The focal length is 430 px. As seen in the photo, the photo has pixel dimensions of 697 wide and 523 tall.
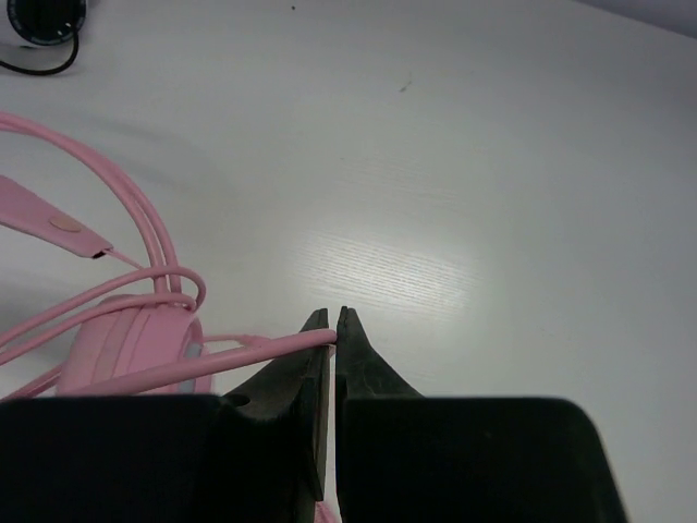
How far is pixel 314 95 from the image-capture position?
437mm

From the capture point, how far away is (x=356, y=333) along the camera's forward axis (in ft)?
0.390

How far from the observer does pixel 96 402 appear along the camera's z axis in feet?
0.111

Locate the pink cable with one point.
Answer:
[261,349]

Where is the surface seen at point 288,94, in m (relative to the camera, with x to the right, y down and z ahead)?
(-0.063, -0.172, 0.433)

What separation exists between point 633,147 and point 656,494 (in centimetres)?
36.0

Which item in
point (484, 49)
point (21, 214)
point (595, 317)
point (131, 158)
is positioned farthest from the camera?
point (484, 49)

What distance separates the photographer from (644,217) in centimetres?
46.5

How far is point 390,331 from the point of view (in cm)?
39.2

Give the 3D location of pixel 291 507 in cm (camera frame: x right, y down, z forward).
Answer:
(-0.9, 3.6, 6.4)

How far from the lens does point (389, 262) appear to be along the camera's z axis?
40.8 centimetres

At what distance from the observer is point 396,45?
467mm

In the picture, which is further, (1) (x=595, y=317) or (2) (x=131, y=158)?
(1) (x=595, y=317)

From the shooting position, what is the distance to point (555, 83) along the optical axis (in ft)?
1.608

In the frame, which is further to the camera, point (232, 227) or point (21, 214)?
point (232, 227)

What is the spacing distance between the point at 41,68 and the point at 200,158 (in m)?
0.170

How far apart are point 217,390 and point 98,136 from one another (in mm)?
256

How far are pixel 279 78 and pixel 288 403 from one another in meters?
0.425
